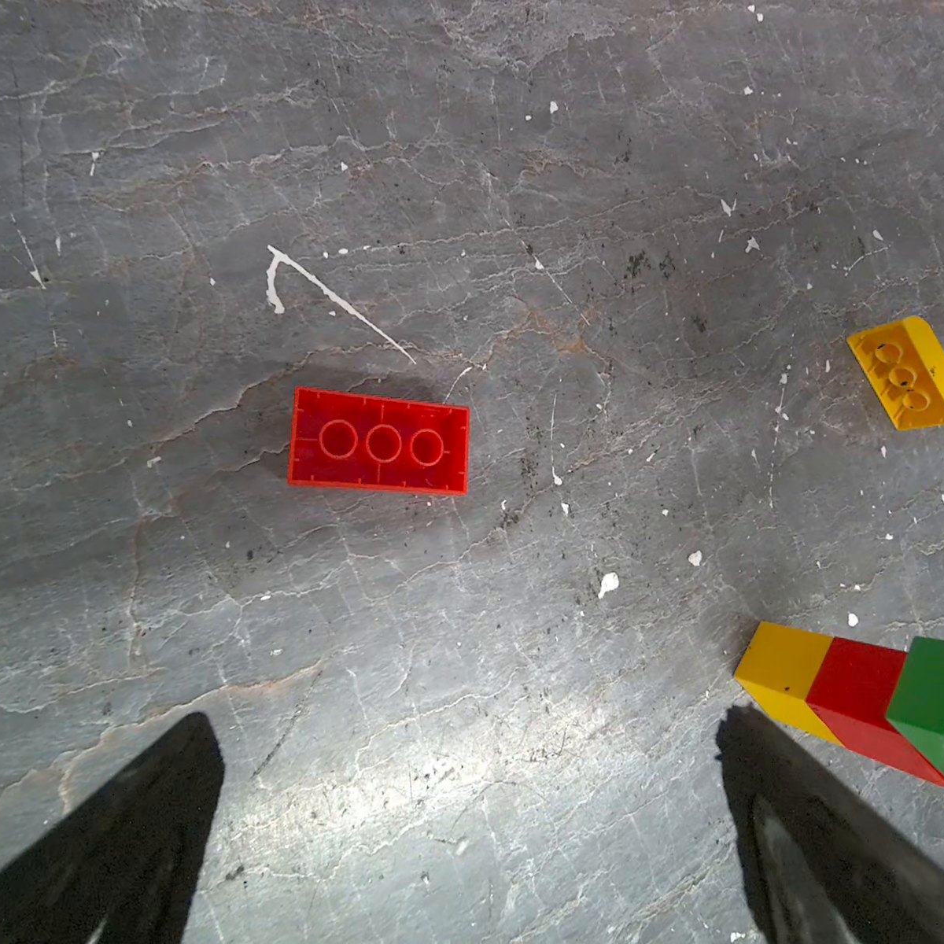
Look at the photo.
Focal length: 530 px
lateral correction for the yellow round-topped brick @ x=905, y=375 = right
the yellow round-topped brick @ x=905, y=375 approach depth from the jaw tips = 9.0in
